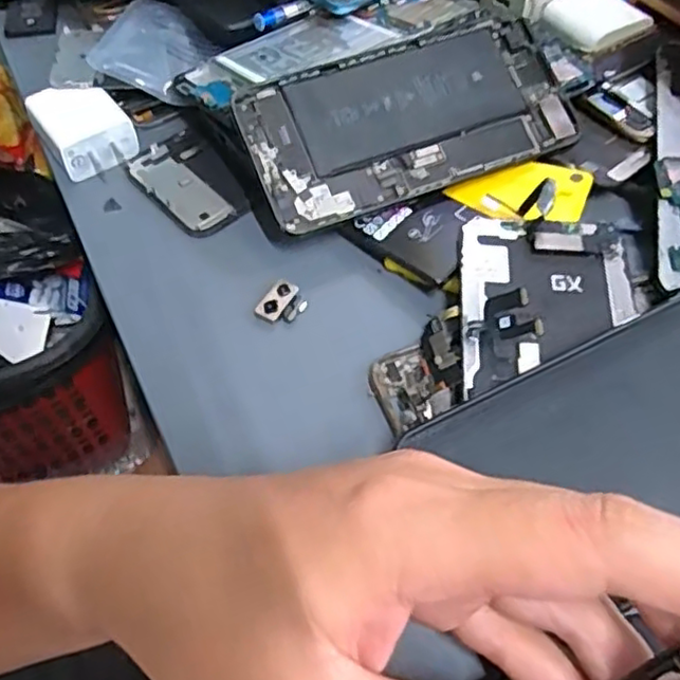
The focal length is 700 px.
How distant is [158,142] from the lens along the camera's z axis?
14.34 inches

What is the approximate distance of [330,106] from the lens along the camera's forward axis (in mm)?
320

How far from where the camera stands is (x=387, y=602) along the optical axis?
16.3 centimetres

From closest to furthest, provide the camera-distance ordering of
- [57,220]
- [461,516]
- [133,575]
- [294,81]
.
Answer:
[461,516] → [133,575] → [294,81] → [57,220]

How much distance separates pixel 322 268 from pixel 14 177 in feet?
1.908

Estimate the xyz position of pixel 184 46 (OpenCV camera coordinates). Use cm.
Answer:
(-8.7, -16.5, 37.7)

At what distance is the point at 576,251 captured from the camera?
0.296 metres

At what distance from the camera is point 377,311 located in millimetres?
304

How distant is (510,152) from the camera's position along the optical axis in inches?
12.99

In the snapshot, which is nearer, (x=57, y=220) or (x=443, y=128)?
(x=443, y=128)

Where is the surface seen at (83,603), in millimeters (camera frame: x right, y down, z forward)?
(-74, 75, 197)

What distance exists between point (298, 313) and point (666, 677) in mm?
184

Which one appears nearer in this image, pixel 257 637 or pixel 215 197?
pixel 257 637

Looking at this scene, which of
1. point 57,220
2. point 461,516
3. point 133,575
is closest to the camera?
point 461,516

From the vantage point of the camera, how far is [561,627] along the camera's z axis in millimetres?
194

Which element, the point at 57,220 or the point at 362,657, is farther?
the point at 57,220

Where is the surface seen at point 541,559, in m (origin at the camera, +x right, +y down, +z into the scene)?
(0.041, 0.045, 0.150)

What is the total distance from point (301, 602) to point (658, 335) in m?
0.176

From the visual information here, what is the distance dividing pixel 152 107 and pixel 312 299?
0.521 ft

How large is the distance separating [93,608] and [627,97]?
33.4cm

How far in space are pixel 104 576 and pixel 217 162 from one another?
8.83 inches

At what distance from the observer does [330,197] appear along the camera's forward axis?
309 millimetres

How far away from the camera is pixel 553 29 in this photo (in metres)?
0.378
